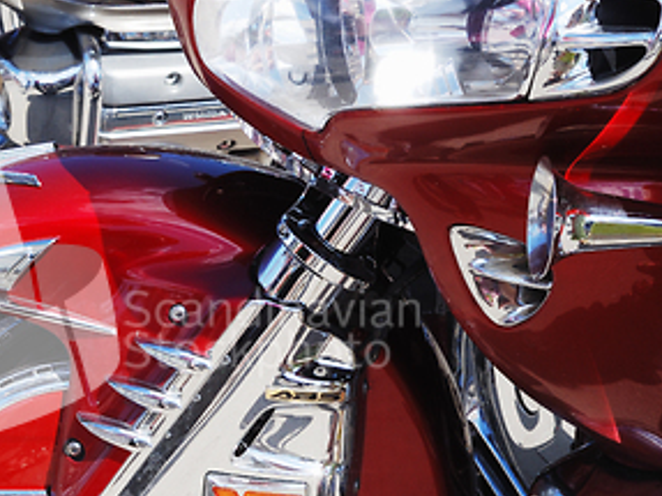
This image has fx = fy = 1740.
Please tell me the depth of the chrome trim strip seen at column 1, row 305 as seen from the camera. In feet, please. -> 5.3
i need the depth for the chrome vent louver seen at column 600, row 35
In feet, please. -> 4.2
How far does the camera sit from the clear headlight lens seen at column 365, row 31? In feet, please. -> 4.4
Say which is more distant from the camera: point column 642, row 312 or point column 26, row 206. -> point column 26, row 206
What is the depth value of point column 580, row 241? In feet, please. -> 4.3
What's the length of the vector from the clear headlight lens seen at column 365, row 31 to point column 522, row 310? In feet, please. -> 0.9
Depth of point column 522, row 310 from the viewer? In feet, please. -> 4.6
